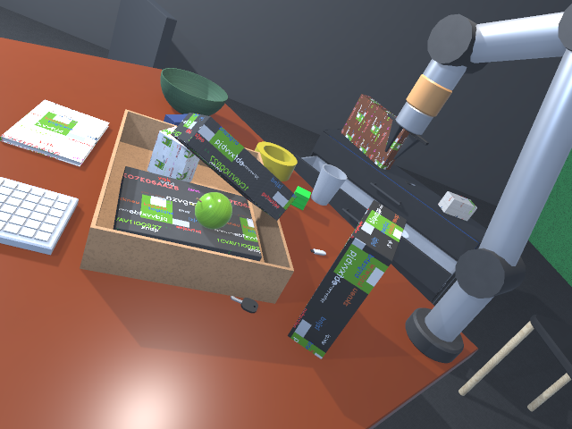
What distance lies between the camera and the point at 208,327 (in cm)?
60.9

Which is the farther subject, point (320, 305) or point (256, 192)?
point (256, 192)

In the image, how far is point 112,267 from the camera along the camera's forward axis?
1.984 ft

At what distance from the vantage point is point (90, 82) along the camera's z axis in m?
1.09

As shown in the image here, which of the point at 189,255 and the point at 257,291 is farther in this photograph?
the point at 257,291

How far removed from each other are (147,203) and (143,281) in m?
0.15

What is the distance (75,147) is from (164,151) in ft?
0.53

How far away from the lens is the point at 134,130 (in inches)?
35.51

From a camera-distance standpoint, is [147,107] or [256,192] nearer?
[256,192]

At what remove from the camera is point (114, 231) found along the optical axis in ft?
1.88

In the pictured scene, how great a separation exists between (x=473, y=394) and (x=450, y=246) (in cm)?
64.4

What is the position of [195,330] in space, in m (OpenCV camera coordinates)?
(-0.125, 0.160, 0.595)

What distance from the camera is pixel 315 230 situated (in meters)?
0.97

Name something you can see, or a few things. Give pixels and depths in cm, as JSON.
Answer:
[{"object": "cup", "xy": [327, 184], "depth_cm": 104.7}, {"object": "box", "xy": [349, 279], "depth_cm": 58.7}, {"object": "block", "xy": [301, 197], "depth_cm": 100.3}]

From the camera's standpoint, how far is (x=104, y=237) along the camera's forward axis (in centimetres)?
57.3

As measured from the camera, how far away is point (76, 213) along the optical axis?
682mm

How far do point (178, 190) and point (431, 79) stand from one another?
19.59 inches

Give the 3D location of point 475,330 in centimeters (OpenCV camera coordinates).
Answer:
(97.3, 59.6, 221.3)
